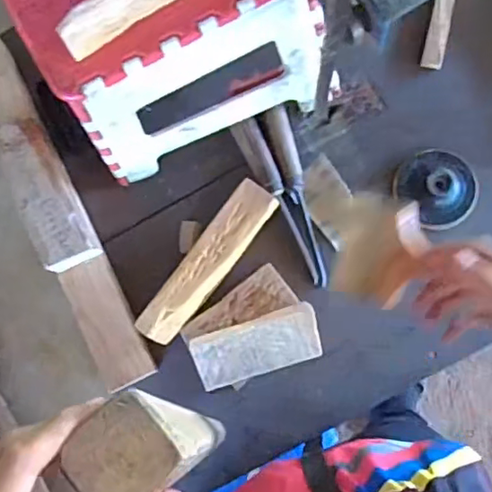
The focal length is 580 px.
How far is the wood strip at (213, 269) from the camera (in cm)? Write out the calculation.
Edge pixels: (264, 188), (149, 339)
Physical size ≈ 21.7 cm
Size in pixels = √((264 - 149)² + (339 - 188)²) = 190 px
Depth = focal length · physical size / size in pixels = 580 · 21.7 / 190 = 66.2 cm
